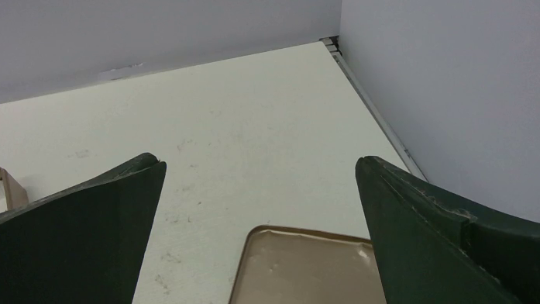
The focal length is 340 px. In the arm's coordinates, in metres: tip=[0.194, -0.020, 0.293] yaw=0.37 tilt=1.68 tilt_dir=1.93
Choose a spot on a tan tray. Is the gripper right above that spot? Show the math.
Tan tray: pixel (304, 267)
Spot straight below the gripper: below the picture
Error right in the picture: about 0.025 m
Error up in the picture: about 0.074 m
Picture right, in the arm's axes = (cos(yaw), sin(yaw)) = (cos(0.37), sin(0.37)) = (0.932, 0.362)
Picture up, in the arm's axes = (-sin(yaw), cos(yaw)) = (-0.362, 0.932)
Move = error right * picture right + error up * picture up = 0.025 * (0.932, 0.362) + 0.074 * (-0.362, 0.932) = (-0.003, 0.078) m
Target = tip + move = (0.194, -0.020) + (-0.003, 0.078) = (0.191, 0.058) m
Distance to move = sqrt((-0.003)^2 + 0.078^2) = 0.078 m
Lined up (within 0.02 m)? 0.078 >= 0.02, so no
